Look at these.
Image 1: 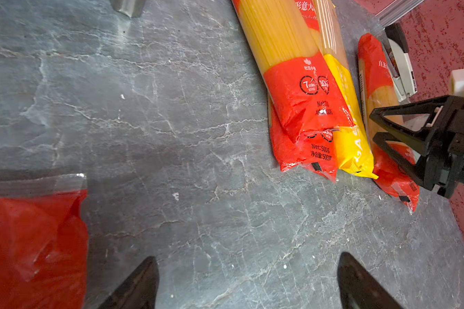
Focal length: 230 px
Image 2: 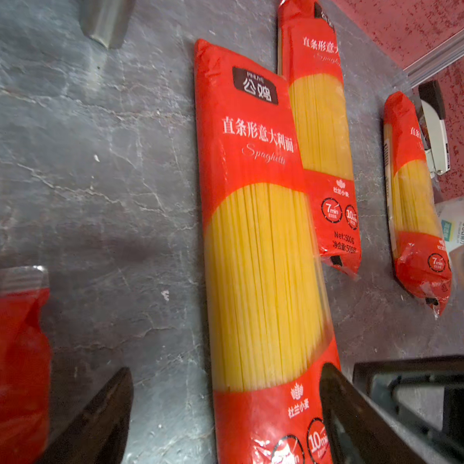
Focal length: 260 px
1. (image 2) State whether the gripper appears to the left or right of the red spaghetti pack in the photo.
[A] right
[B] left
B
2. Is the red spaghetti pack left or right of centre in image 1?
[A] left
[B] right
B
